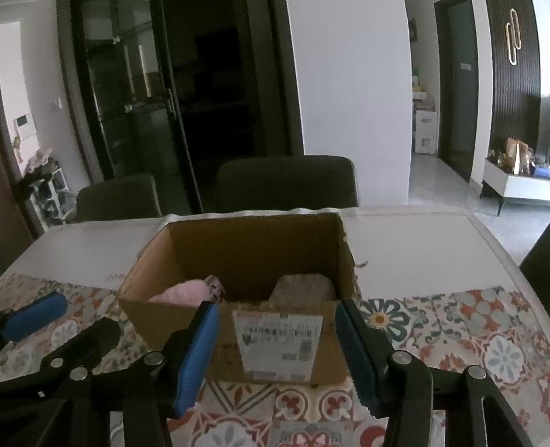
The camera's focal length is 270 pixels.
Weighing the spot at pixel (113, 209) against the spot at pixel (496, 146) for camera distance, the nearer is the spot at pixel (113, 209).
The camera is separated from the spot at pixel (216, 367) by 27.1 cm.
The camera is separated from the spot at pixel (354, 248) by 49.7 cm.
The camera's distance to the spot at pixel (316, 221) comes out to 32.3 cm.
